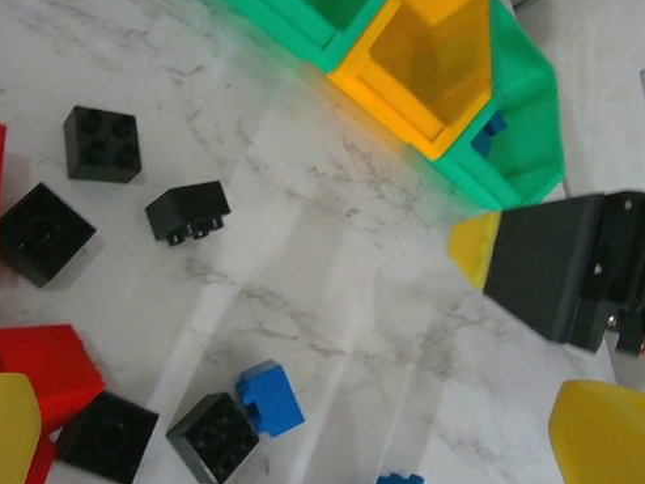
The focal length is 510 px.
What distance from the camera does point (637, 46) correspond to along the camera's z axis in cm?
68.9

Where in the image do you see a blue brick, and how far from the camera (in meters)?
[271, 398], 0.256 meters

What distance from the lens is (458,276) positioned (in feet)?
1.511

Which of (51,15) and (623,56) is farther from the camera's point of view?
(623,56)

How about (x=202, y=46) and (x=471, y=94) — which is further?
(x=471, y=94)

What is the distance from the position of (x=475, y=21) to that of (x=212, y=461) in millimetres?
427

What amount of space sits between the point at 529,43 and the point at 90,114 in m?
0.450

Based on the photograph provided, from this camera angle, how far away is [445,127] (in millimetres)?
420

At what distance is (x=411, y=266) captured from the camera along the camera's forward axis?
1.369 ft

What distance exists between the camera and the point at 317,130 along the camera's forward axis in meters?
0.386

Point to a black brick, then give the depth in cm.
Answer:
(213, 434), 23.8 cm

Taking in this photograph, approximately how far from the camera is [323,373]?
0.324 metres

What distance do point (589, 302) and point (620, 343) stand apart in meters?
0.040

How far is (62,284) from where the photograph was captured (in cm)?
23.1

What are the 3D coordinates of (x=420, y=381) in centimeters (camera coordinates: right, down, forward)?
(7.3, 10.4, 38.6)

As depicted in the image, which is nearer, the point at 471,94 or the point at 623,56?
the point at 471,94

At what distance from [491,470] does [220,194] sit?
314 mm

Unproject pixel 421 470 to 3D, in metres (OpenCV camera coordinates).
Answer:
(0.069, 0.159, 0.359)

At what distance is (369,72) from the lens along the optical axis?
37.8cm
